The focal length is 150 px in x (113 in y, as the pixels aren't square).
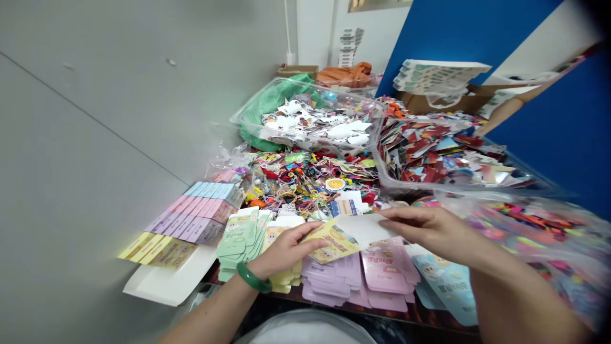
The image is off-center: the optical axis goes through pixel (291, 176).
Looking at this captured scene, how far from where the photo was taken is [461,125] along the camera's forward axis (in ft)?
1.856

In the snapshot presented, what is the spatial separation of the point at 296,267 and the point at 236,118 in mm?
540

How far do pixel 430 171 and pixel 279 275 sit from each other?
1.615ft

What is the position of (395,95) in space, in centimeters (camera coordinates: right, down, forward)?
(68.6, -71.0, 98.8)

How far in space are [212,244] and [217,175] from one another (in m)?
0.279

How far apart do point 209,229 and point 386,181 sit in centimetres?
44.9

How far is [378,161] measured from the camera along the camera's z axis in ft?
1.388

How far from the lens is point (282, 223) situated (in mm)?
363

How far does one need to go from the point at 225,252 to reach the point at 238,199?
178 mm

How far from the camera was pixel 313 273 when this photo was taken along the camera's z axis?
0.287 meters

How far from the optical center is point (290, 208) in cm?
40.9

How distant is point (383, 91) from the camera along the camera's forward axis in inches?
39.00

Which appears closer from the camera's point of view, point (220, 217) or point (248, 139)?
point (220, 217)

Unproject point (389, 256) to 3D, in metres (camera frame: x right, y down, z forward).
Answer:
(0.194, 0.213, 0.296)

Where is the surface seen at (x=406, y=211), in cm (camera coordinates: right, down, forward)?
(14.7, 6.1, 19.1)

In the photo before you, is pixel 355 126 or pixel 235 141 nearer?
pixel 355 126

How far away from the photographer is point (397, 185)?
0.369 meters

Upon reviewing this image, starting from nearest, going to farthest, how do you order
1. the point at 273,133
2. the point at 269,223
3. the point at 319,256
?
the point at 319,256, the point at 269,223, the point at 273,133

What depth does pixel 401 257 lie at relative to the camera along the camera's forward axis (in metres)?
0.291

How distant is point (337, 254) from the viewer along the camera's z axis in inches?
9.87

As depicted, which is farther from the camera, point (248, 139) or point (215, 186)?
point (248, 139)

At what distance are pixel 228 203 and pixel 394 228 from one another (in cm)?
37.3

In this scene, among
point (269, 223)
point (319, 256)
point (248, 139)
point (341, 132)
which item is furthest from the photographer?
point (248, 139)
